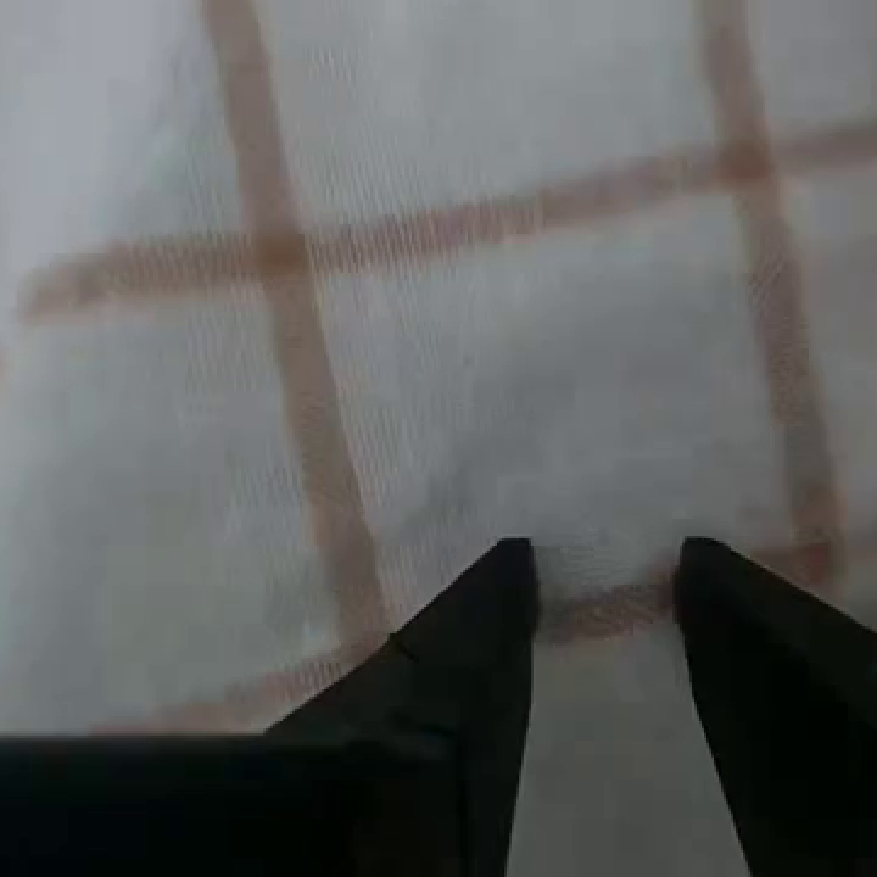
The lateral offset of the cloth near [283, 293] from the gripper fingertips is 1.8 inches left.
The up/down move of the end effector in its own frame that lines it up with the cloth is 1.5 inches up.
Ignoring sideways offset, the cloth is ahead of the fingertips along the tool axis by 0.6 inches.
